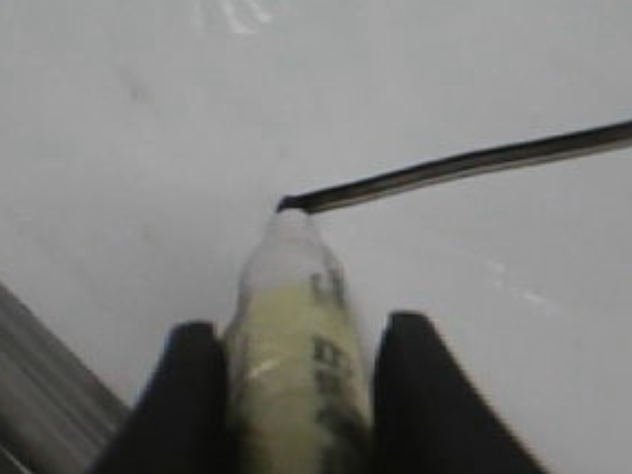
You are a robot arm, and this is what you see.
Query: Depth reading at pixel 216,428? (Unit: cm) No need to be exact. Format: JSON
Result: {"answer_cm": 9}
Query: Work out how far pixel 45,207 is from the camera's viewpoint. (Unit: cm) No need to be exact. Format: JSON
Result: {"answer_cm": 20}
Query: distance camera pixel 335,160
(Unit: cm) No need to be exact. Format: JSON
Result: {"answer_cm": 17}
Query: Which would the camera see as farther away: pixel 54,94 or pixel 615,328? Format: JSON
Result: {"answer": "pixel 54,94"}
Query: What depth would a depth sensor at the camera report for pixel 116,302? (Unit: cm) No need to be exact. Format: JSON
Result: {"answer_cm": 19}
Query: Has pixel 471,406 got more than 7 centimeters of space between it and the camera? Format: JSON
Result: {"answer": true}
